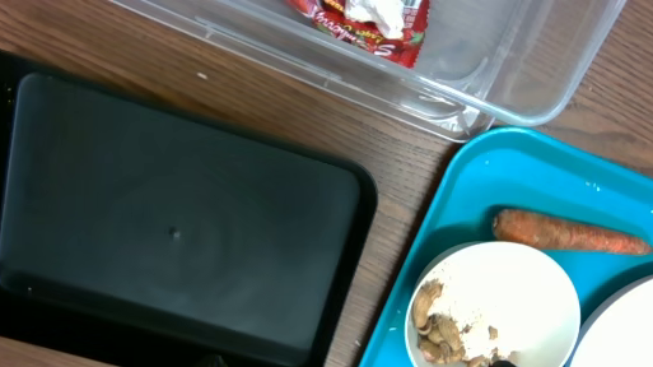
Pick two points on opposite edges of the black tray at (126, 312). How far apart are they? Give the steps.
Actual span: about 18.8 cm
Opposite edges: (93, 357), (171, 111)
Span in pixels = sqrt((171 - 93)^2 + (357 - 111)^2) = 258 px
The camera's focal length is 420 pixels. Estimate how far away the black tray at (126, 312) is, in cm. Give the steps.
Depth = focal length * actual span / span in pixels = 420 * 18.8 / 258 = 30.6 cm
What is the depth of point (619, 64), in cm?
29.0
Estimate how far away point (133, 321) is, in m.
0.324
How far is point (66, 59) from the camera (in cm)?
28.2
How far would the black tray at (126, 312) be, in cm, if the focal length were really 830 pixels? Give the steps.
Depth = focal length * actual span / span in pixels = 830 * 18.8 / 258 = 60.5 cm
